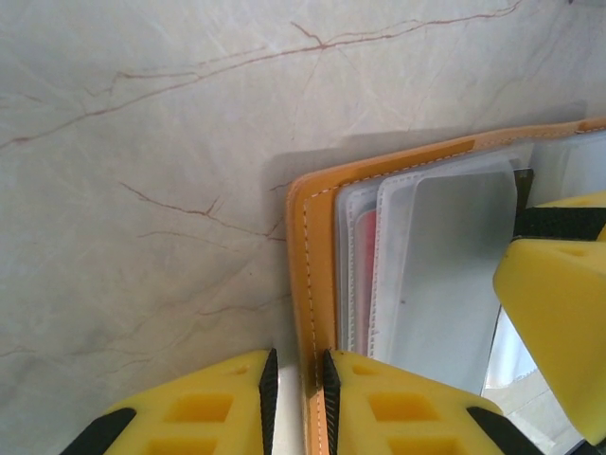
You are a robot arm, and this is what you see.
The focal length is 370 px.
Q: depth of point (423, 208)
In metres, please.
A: About 0.091 metres.
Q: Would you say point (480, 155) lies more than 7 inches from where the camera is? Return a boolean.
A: False
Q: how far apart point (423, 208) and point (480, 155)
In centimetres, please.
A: About 2.5 centimetres.
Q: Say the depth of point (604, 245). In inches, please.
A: About 3.2 inches.
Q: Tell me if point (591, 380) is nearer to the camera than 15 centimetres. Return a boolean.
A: True
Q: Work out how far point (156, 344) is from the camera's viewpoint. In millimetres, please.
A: About 75 millimetres.
